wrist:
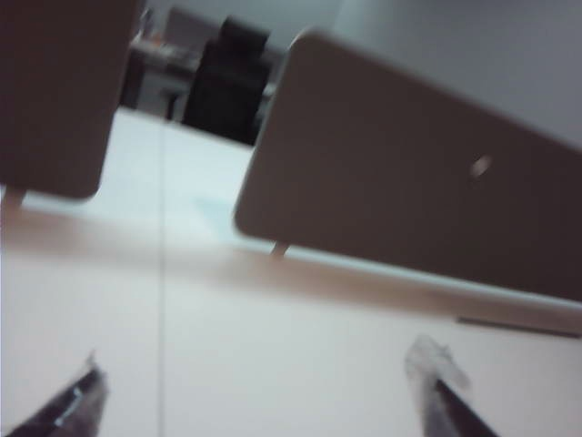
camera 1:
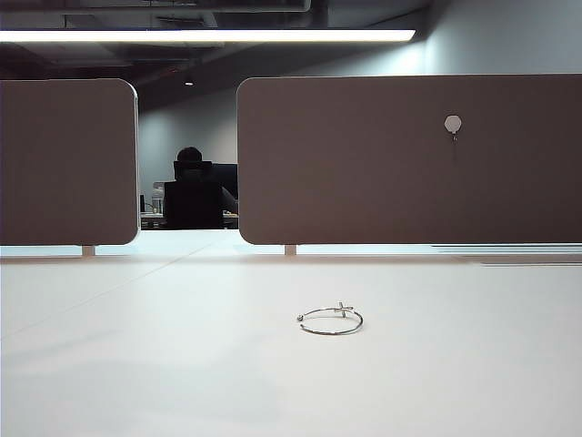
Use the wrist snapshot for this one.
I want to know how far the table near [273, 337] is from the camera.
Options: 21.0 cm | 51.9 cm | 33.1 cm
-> 51.9 cm
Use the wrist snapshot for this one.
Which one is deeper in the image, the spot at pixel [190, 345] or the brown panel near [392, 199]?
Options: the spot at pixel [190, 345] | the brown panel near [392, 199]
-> the brown panel near [392, 199]
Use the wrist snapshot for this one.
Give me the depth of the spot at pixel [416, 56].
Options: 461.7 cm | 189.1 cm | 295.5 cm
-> 295.5 cm
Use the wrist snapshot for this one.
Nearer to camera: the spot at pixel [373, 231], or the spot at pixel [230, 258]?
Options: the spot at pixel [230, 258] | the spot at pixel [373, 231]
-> the spot at pixel [230, 258]
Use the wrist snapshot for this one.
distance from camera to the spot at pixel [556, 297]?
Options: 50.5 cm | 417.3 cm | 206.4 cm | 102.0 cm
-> 102.0 cm
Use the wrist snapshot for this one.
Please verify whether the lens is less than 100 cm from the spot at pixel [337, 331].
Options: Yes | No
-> Yes
